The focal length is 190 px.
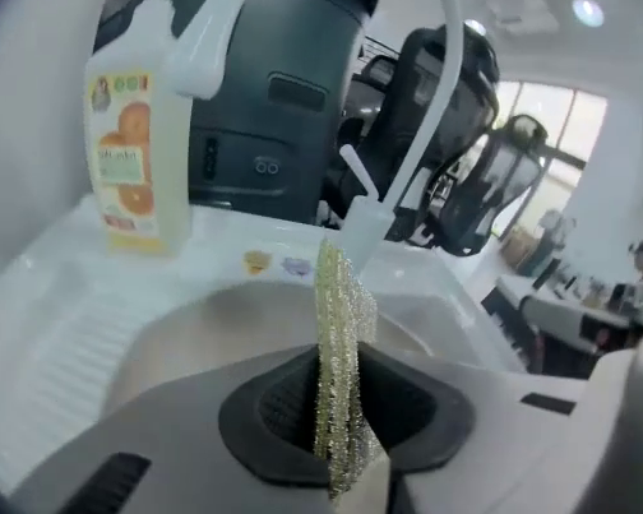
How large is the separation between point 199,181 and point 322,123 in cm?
28.6

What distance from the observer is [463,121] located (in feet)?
1.528

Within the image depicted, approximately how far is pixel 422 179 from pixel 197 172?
0.672 m

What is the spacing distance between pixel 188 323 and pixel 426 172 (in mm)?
743

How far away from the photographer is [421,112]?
1.541ft

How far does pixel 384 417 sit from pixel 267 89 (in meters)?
0.453

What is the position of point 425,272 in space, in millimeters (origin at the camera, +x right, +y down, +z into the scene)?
(204, 31, 345)

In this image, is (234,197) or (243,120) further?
(234,197)

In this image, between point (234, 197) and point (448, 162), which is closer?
point (234, 197)

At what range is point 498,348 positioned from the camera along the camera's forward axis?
21.7cm

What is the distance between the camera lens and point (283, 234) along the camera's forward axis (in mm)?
289

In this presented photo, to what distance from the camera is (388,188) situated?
65.6 centimetres

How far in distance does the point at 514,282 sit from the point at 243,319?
836 millimetres

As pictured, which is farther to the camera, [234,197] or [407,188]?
[407,188]

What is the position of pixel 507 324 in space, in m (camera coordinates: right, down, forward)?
(0.588, 0.223, 0.437)

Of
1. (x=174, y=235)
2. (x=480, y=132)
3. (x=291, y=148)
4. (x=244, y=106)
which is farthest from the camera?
(x=480, y=132)

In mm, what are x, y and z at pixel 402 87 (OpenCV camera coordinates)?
(211, -467, 392)

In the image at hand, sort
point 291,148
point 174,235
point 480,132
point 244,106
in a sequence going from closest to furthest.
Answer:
point 174,235 < point 244,106 < point 291,148 < point 480,132

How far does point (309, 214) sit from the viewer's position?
53.6 centimetres

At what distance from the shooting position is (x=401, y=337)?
215 millimetres

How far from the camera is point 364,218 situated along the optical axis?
21.1 cm

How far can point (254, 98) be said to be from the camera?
28.3 cm

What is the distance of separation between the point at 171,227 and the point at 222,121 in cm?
23.7
